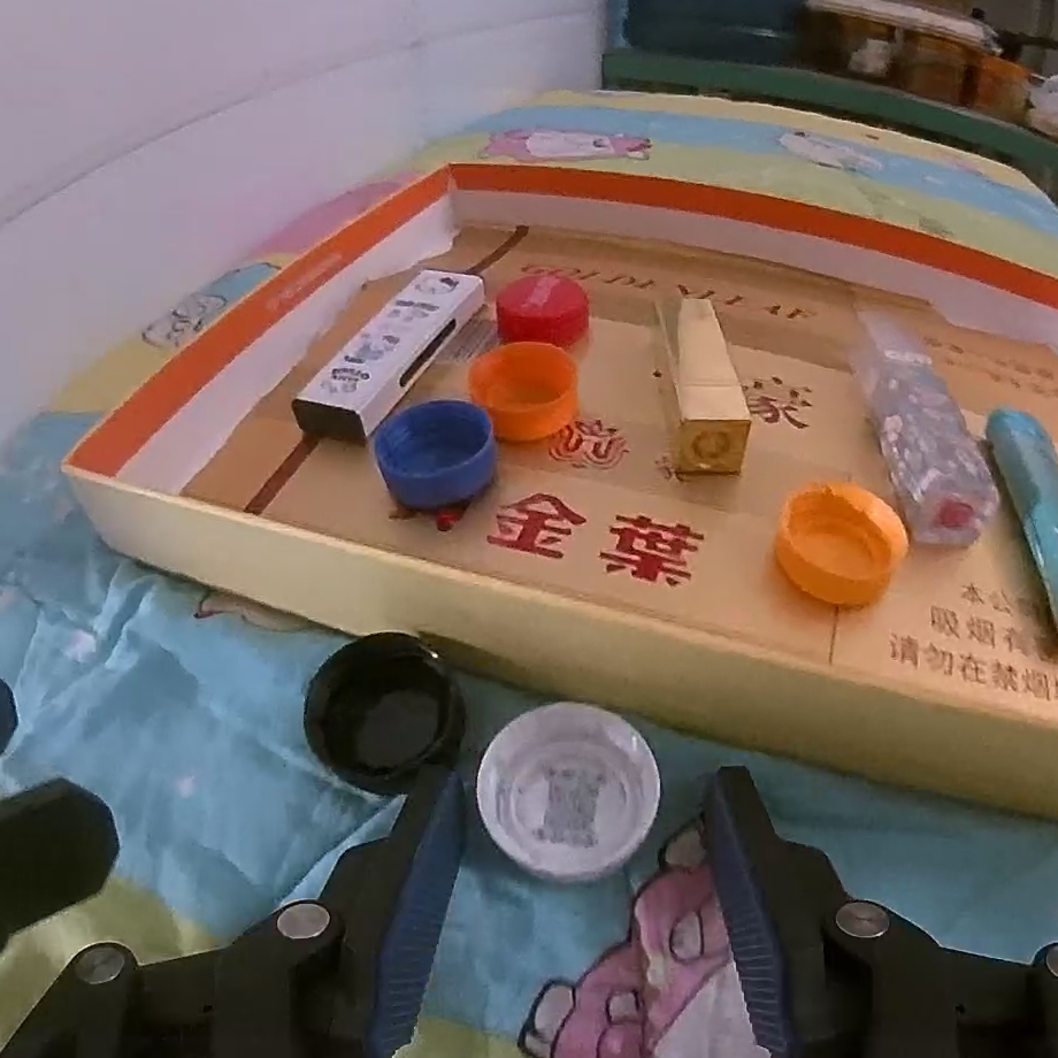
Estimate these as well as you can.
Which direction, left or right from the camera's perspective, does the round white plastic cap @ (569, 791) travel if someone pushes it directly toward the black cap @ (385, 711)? left
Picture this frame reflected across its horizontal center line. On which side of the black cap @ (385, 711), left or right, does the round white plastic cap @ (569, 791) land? right
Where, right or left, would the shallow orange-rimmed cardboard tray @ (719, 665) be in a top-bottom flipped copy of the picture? right
